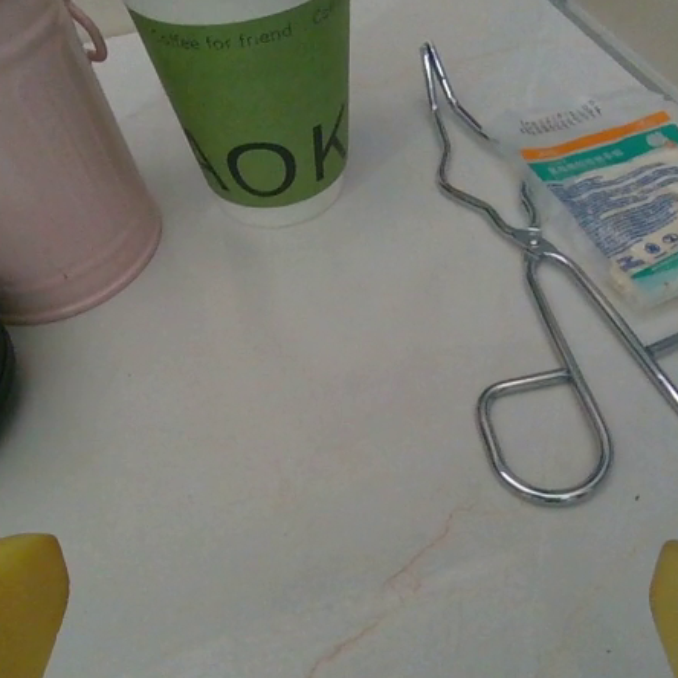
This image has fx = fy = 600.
sensor-to-pink bucket at <0, 164> distance: 19.2 centimetres
lateral correction for the lidless green-banded cup at <252, 60>: left
the pink bucket at <0, 164> lateral position vs fingertips: left: 11.6 centimetres
remaining gripper advance to the lidless green-banded cup at <252, 60>: 15.2 centimetres
